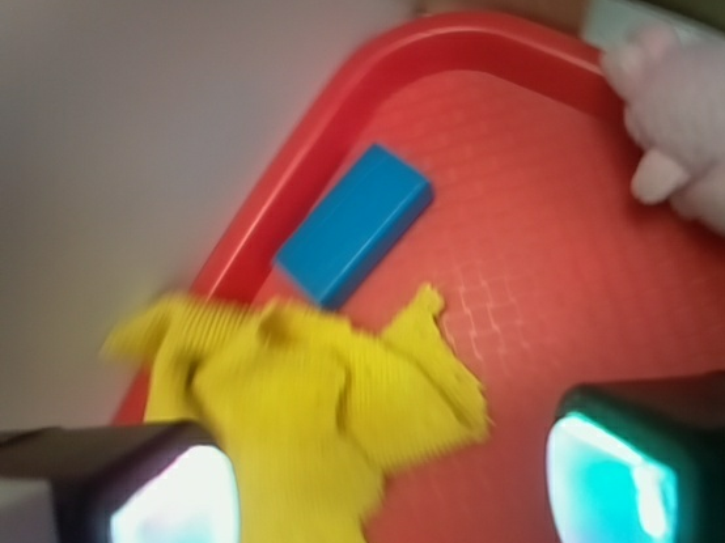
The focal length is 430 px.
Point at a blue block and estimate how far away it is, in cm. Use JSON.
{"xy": [357, 224], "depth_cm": 16.5}
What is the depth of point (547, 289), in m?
0.155
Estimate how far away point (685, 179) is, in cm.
12.6
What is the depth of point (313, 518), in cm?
15.2
